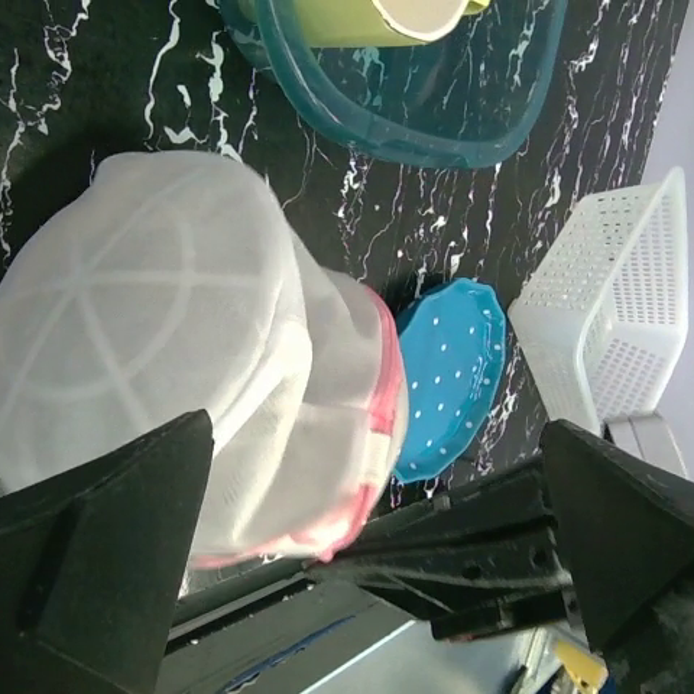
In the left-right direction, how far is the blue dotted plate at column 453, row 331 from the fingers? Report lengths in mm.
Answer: 63 mm right
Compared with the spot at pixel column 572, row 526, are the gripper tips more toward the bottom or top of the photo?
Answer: Top
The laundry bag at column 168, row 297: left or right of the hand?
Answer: Left
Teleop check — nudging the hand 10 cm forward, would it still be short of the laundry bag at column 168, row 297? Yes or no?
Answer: No
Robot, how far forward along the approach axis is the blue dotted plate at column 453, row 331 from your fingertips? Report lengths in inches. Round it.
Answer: 11 in
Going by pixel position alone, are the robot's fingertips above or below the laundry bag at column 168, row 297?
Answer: Below
